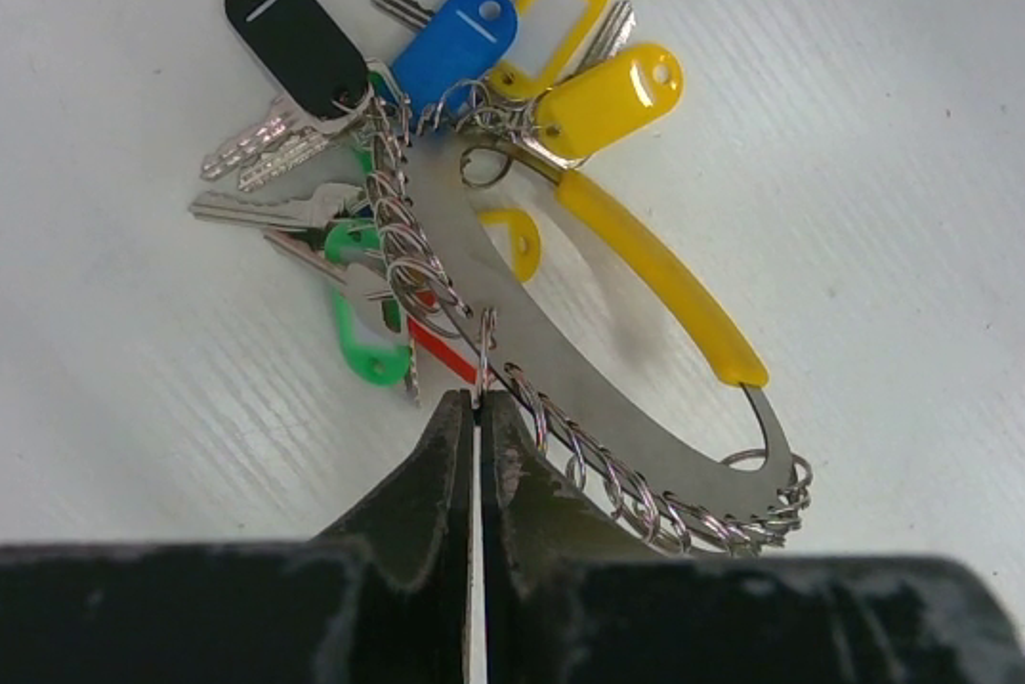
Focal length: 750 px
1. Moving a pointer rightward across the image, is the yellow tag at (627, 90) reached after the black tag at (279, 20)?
yes
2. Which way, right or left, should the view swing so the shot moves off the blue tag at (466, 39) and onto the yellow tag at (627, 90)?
right
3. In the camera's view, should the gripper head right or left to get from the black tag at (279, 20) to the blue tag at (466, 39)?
right
